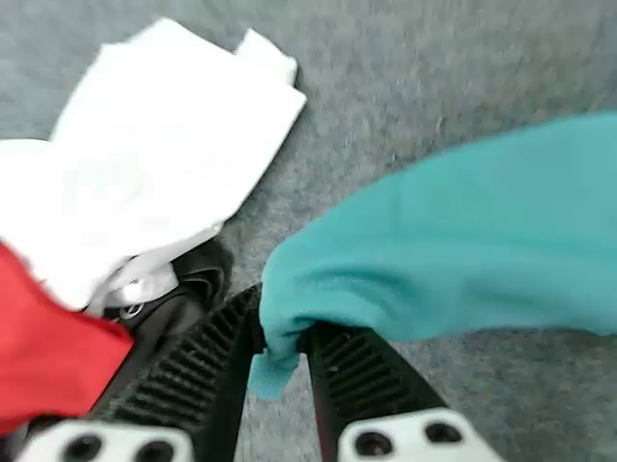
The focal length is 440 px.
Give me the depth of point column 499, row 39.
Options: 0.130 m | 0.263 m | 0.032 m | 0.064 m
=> 0.263 m
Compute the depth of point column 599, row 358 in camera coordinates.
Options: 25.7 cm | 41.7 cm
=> 25.7 cm
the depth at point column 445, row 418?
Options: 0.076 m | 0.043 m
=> 0.076 m
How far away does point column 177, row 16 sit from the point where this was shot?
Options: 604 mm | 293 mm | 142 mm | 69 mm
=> 293 mm
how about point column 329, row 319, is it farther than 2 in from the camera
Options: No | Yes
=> Yes
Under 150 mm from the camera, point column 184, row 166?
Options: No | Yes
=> No
